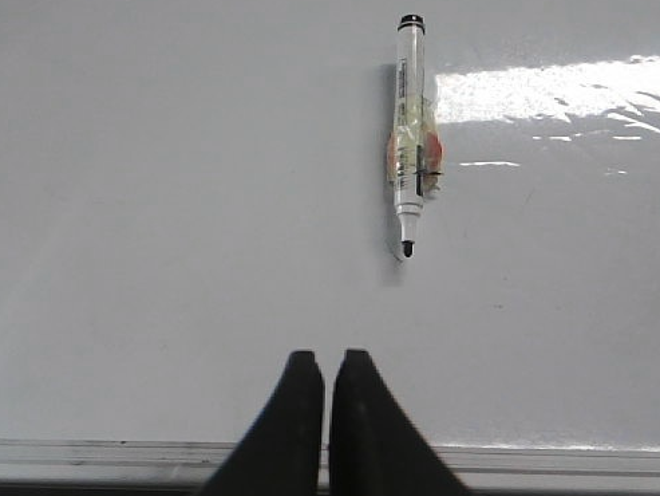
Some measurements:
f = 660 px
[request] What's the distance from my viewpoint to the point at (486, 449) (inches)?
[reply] 12.4 inches
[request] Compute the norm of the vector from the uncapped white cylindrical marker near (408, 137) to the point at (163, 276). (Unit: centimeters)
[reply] 14.7 centimeters
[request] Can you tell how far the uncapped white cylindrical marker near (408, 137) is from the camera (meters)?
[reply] 0.341 meters
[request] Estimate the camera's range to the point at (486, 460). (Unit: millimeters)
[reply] 313 millimeters
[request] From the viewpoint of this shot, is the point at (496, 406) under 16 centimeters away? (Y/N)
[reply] N
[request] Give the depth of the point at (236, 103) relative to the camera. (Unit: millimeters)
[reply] 383 millimeters
